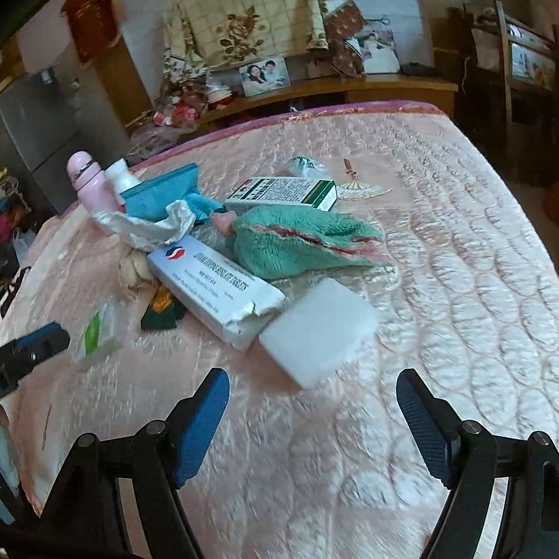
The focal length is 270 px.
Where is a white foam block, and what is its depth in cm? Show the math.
Pixel: (322, 331)
Edges: (281, 366), (362, 298)
Span in pixels = sqrt((362 - 281)^2 + (366 - 298)^2) = 106 px
Real span ≈ 5.8 cm
Distance = focal length * real span / span in pixels = 270 * 5.8 / 106 = 14.8 cm
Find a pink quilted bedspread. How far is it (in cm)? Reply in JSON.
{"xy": [319, 472], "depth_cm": 12.4}
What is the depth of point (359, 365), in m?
0.156
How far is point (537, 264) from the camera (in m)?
0.162
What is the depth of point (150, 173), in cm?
50.9
